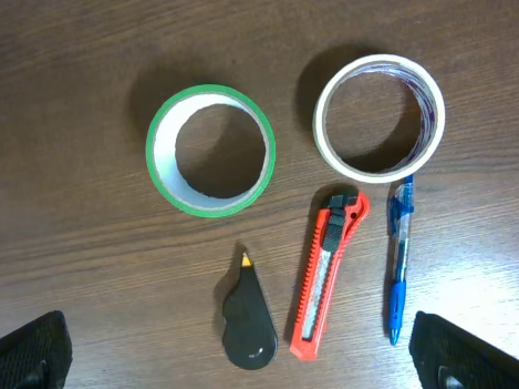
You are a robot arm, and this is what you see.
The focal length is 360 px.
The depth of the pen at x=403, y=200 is 28 cm.
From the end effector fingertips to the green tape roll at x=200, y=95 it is 18 cm.
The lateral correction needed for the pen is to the right.
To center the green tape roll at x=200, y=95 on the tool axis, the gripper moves 3 cm left and 3 cm up.
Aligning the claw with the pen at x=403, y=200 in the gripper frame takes 12 cm right and 5 cm down.
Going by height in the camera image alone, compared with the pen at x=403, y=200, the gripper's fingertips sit lower.
